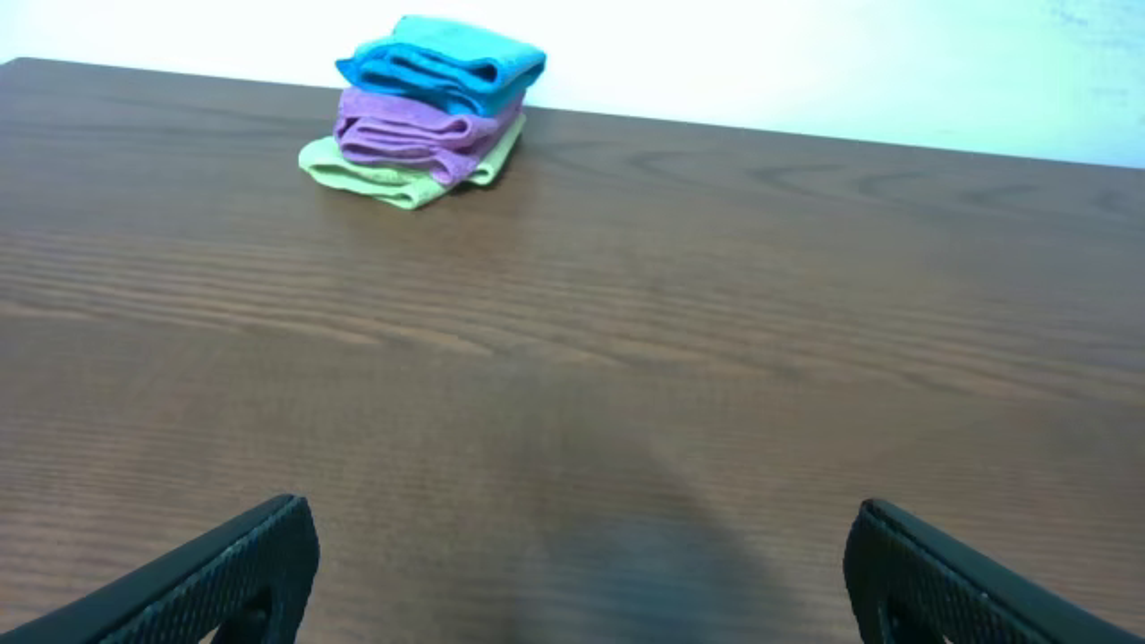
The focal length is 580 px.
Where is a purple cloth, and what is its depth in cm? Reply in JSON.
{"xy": [390, 131], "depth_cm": 41.0}
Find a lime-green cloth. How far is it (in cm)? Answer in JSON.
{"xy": [403, 186], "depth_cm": 42.1}
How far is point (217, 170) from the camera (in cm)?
44.0
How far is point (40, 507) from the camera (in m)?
0.235
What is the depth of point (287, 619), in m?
0.088
